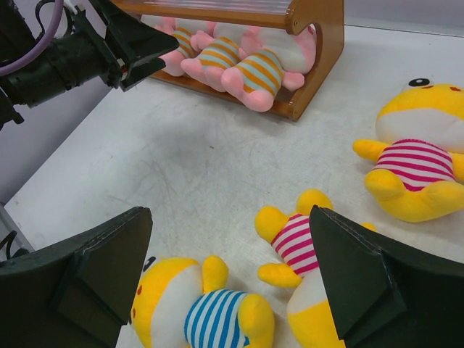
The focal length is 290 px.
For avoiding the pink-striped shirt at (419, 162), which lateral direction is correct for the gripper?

left

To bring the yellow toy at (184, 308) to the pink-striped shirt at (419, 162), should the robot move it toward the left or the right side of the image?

right

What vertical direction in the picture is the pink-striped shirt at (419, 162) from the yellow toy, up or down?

up

